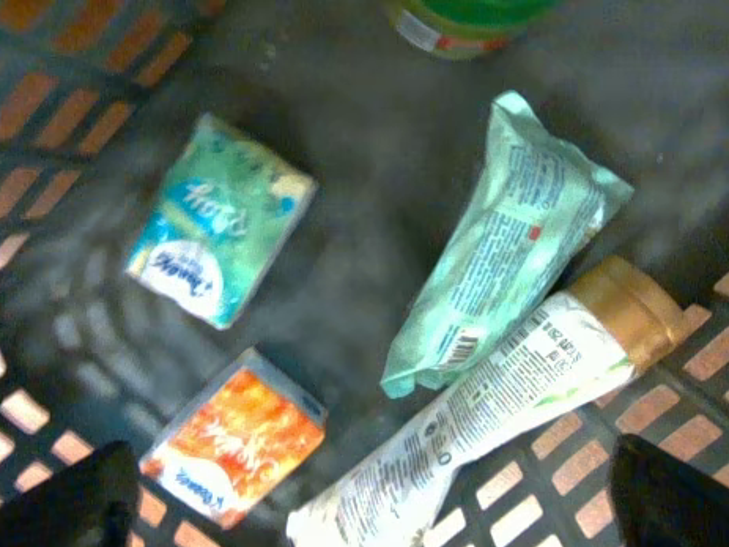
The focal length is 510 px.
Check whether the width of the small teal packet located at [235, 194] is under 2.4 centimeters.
No
